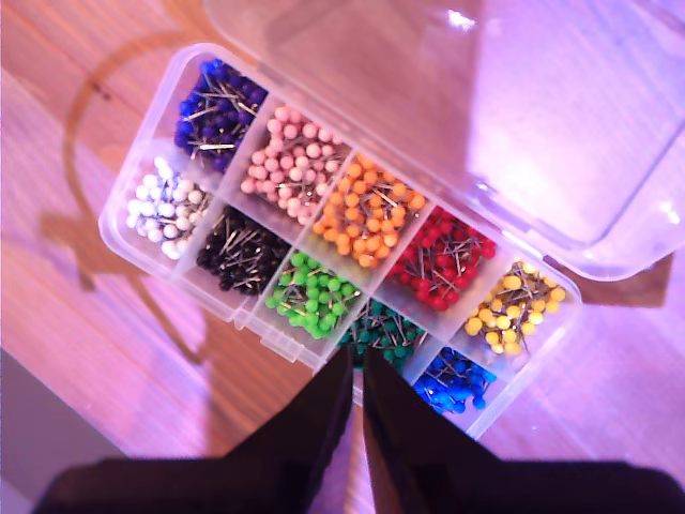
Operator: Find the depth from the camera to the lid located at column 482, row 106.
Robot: The lid located at column 482, row 106 sits 13 cm from the camera.
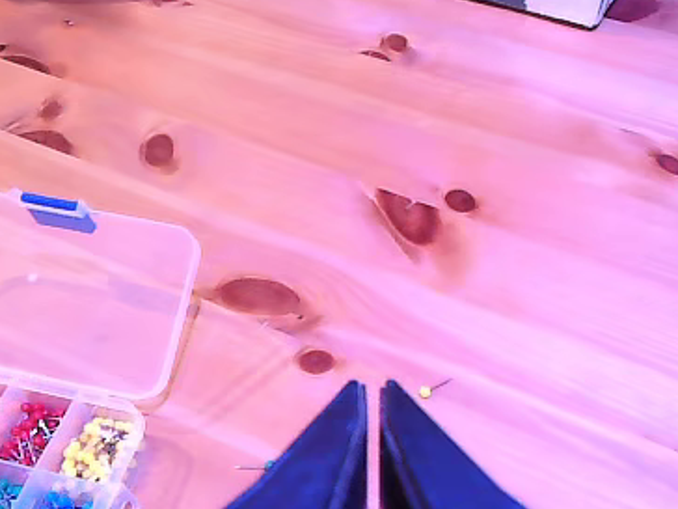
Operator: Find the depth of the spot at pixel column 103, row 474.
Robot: The spot at pixel column 103, row 474 sits 30 cm from the camera.
